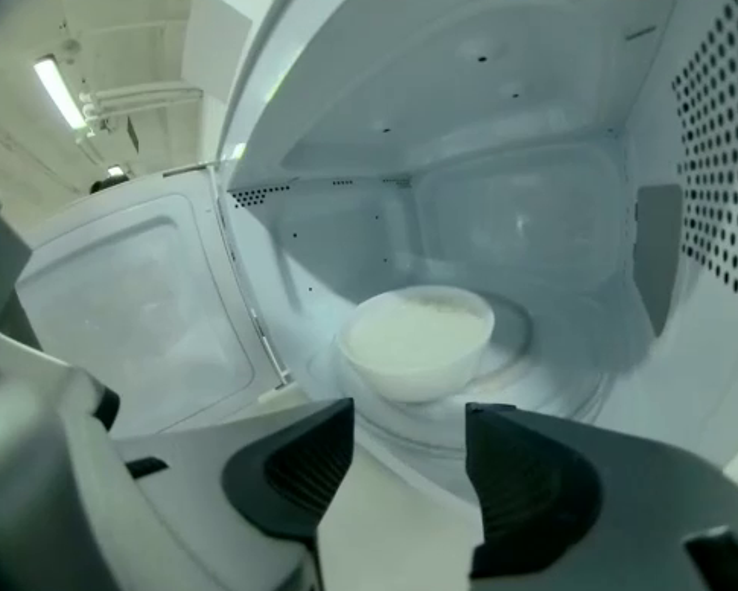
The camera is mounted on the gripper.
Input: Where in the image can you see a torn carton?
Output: no torn carton visible
Input: What's the distance between the spot at (x=312, y=308) and the microwave turntable at (x=571, y=380), in meters? Roughly is fine.
Output: about 0.26 m
